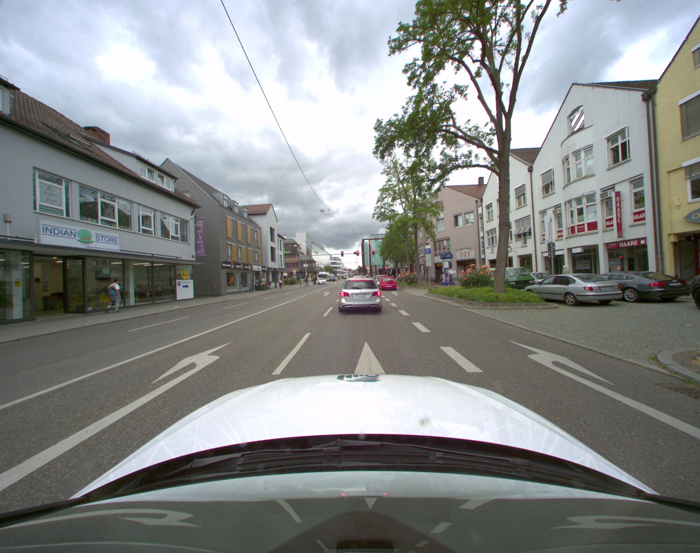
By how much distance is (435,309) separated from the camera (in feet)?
38.4

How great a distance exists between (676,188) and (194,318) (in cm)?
2538

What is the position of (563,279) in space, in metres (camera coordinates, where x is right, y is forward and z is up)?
(9.96, 12.52, -0.23)

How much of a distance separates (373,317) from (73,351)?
793 cm

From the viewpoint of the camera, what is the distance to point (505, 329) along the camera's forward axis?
23.9 ft

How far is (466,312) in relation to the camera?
10.5 metres

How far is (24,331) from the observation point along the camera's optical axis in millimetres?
8872

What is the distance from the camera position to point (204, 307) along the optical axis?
1549 cm

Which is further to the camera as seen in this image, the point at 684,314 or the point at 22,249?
the point at 22,249

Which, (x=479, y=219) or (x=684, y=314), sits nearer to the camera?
(x=684, y=314)

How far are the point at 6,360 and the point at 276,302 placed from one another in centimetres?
1143

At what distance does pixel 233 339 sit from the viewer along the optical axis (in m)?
6.46

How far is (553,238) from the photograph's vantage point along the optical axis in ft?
77.5

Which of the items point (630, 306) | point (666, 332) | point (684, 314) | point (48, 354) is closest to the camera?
point (48, 354)

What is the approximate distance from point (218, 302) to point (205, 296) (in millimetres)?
8380

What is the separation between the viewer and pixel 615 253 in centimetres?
2362

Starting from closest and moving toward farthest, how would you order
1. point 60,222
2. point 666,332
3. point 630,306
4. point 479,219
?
point 666,332 < point 630,306 < point 60,222 < point 479,219

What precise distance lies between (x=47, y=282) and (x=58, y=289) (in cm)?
346

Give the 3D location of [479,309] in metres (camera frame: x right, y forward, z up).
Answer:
(5.24, 11.00, -1.42)

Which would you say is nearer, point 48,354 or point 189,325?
point 48,354

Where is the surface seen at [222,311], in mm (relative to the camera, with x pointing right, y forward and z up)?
(-6417, 12691, -1743)

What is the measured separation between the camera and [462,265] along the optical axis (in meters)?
44.6

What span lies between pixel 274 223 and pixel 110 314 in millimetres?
32834
